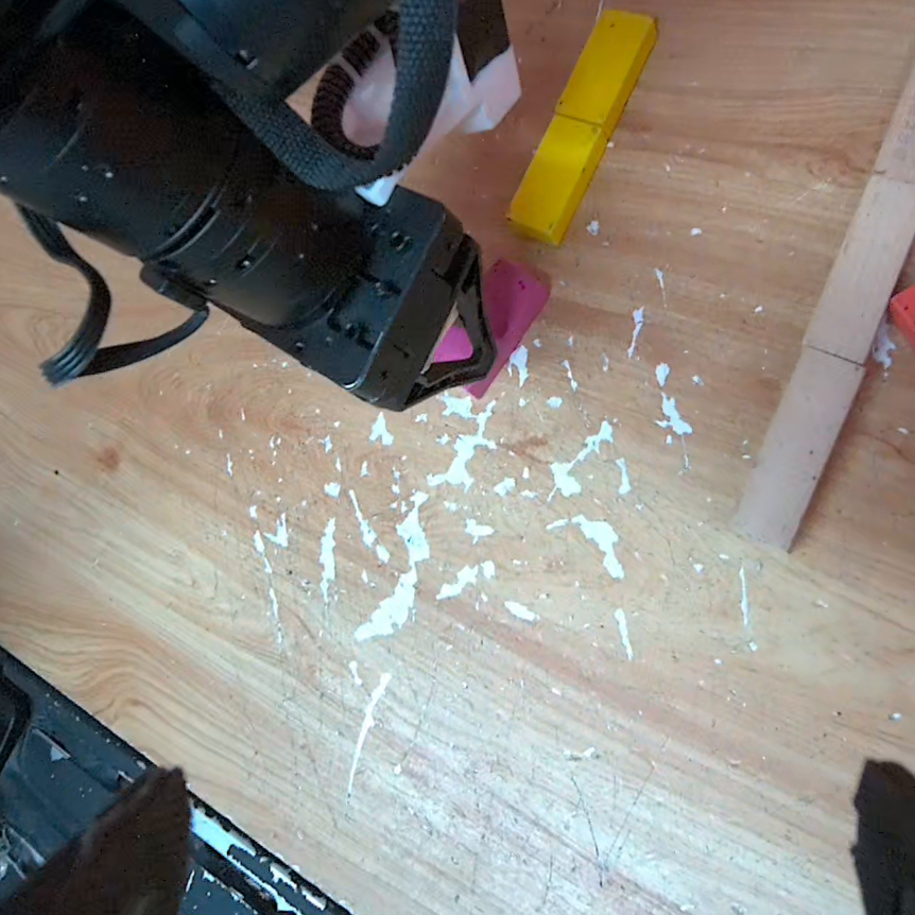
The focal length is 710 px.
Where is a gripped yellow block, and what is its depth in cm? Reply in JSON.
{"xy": [625, 32], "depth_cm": 36.5}
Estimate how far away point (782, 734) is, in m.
0.27
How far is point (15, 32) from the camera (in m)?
0.16
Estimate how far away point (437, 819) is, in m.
0.31
